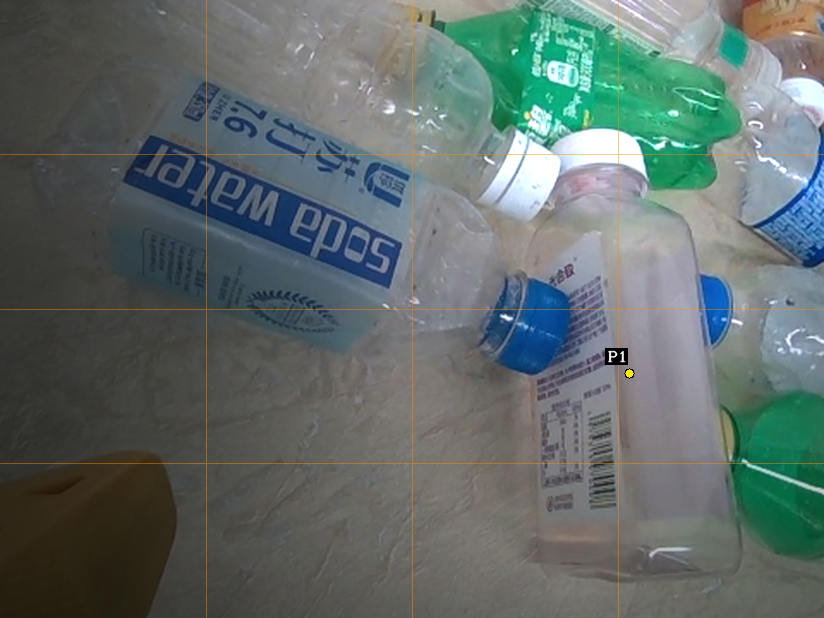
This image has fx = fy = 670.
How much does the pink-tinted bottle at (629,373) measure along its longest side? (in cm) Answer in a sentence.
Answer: Physically, the pink-tinted bottle at (629,373) is about 13 cm in length.
